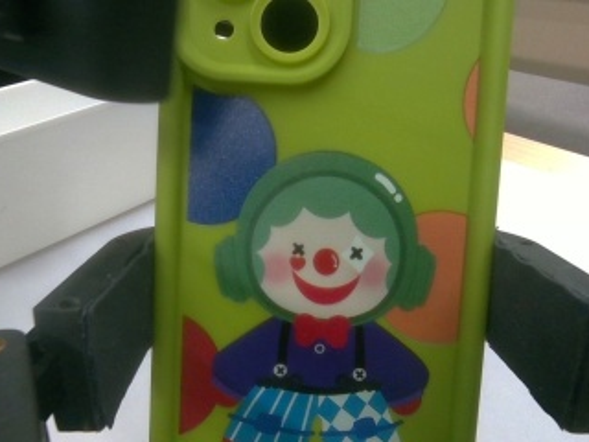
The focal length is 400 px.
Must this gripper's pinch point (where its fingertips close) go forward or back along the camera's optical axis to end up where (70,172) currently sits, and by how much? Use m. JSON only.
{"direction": "forward", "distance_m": 0.165}

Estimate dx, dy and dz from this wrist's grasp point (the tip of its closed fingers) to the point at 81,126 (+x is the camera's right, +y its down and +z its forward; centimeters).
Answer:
(-15.0, -7.1, 15.5)

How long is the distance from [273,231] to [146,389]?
0.566 ft

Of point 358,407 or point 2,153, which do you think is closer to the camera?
point 358,407

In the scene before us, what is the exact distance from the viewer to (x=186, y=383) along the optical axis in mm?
84

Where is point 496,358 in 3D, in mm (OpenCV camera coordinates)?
(108, 73, 217)

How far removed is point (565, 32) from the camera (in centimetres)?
134.2

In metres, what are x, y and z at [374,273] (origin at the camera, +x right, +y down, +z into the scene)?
(0.016, 0.011, 0.082)

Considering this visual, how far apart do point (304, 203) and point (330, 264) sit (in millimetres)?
13

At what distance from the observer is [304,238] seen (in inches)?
3.16

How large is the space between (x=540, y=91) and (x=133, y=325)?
2595mm

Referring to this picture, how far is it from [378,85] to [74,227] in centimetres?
28.9

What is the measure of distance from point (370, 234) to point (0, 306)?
0.277 m

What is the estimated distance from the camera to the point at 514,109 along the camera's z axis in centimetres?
204.6

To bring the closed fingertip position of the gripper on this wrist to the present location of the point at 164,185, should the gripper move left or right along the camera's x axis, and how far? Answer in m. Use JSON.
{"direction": "left", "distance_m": 0.031}

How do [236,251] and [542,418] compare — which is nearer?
[236,251]

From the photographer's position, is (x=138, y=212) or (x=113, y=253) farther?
(x=138, y=212)

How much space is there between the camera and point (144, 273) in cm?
7.7

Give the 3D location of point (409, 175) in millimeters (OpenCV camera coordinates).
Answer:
(23, -9, 80)

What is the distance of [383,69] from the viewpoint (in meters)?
0.079

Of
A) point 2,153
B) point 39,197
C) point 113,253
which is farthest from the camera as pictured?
point 39,197

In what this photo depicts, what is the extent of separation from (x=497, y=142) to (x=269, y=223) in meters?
0.048

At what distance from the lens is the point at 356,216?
0.263 ft

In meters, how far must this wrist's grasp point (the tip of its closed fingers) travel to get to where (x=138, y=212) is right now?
0.253

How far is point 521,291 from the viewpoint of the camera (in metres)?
0.076

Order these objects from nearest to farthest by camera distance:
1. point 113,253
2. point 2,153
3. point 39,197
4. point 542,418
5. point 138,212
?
point 113,253, point 542,418, point 2,153, point 39,197, point 138,212

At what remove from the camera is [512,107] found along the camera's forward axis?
6.797 feet
